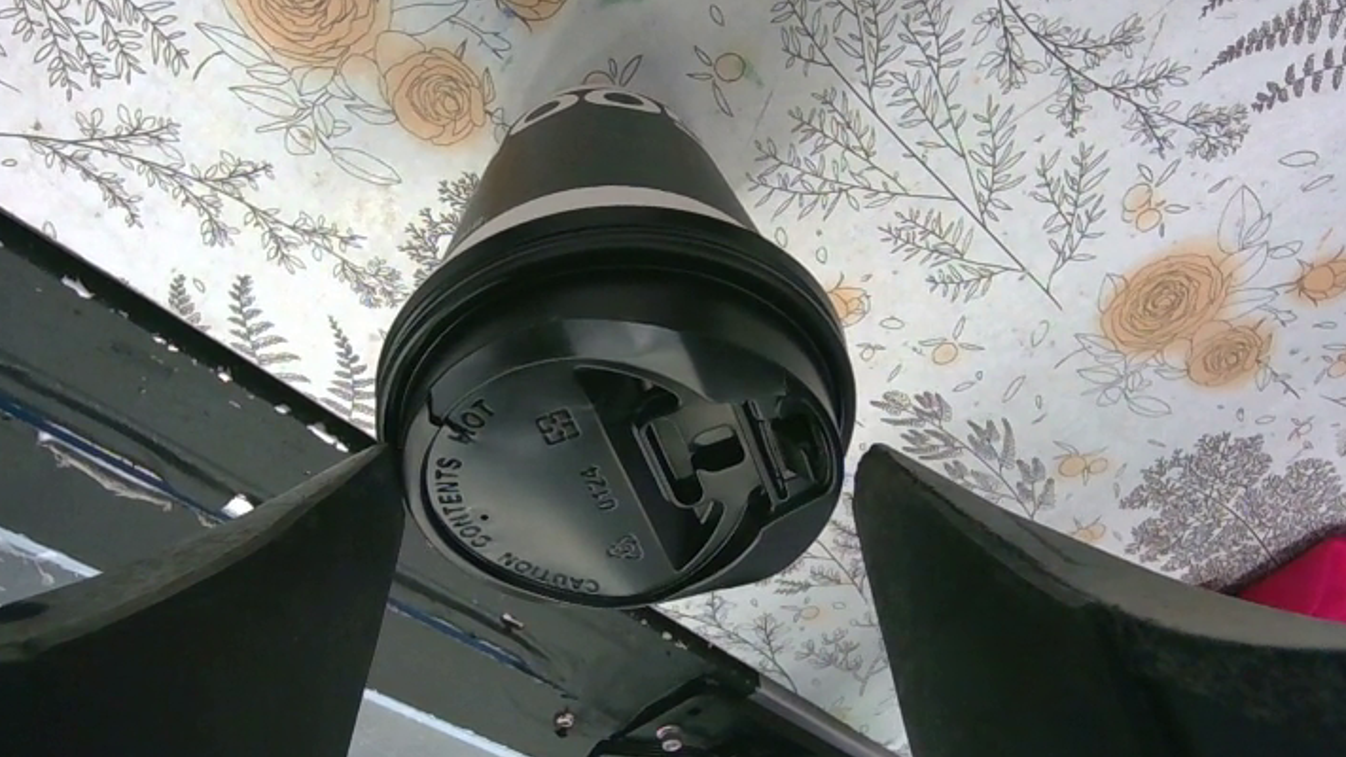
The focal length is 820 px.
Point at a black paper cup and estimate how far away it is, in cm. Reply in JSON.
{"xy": [614, 368], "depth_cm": 12.8}
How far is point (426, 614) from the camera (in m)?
0.359
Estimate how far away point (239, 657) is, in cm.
8.8
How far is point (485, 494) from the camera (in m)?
0.147
